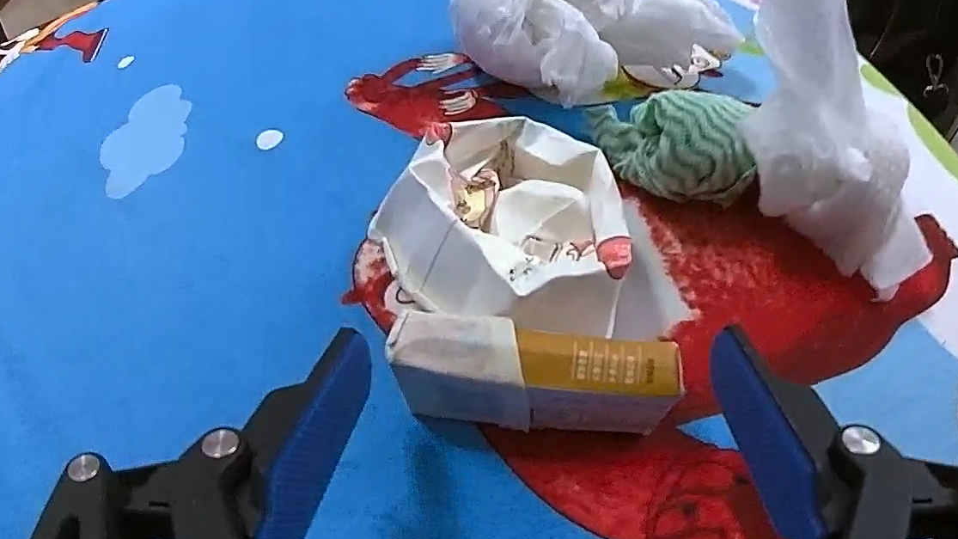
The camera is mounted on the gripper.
| the paper bag at (502, 217) width estimate | 68 mm |
| spatial distance the paper bag at (502, 217) to the white plastic bag at (550, 15) | 82 mm |
